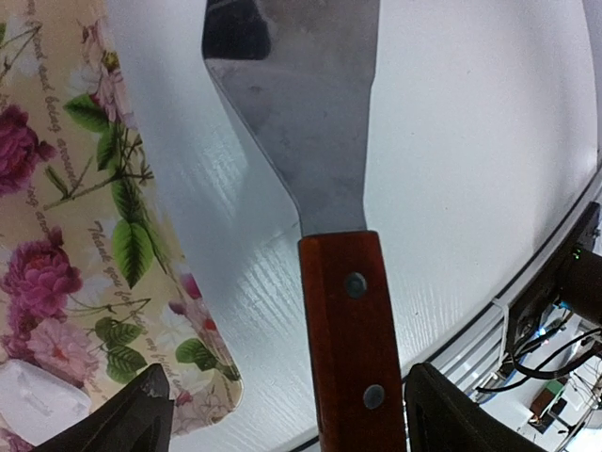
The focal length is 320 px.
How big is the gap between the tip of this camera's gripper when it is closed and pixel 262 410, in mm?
84

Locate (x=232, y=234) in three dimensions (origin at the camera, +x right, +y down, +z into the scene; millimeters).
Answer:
(-23, 5, 120)

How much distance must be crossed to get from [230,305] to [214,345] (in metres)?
0.021

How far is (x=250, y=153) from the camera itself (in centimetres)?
11.3

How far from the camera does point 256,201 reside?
0.393ft

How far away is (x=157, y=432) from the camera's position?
0.065 m

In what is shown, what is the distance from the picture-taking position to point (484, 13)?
13.6 centimetres

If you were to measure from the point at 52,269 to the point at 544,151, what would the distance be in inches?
12.22

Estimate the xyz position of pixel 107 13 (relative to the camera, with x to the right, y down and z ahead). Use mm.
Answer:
(-61, -68, 78)

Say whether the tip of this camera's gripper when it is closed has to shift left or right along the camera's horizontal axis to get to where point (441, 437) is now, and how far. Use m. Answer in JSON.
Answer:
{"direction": "right", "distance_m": 0.035}

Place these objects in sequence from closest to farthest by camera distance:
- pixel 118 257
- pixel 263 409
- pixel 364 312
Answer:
pixel 364 312 → pixel 118 257 → pixel 263 409

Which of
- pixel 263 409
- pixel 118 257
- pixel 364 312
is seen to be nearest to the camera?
pixel 364 312

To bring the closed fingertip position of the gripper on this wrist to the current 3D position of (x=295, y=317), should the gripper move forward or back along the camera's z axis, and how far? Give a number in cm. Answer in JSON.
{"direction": "forward", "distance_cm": 5.0}

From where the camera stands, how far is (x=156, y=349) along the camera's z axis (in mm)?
119

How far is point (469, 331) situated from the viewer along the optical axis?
0.684ft

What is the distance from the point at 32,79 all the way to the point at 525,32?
0.885ft

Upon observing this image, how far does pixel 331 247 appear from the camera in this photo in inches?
3.32

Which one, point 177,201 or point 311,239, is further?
point 177,201

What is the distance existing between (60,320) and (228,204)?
0.083 meters

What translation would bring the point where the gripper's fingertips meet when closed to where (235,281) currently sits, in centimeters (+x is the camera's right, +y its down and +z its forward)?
(-2.3, -2.7, 3.2)

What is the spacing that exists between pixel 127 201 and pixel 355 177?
0.090 m

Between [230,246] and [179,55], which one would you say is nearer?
[179,55]

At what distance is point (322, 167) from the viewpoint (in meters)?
0.126

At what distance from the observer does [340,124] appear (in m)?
0.124

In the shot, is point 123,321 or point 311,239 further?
point 123,321

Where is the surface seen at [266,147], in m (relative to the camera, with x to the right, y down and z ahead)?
(-0.010, -0.027, 0.115)
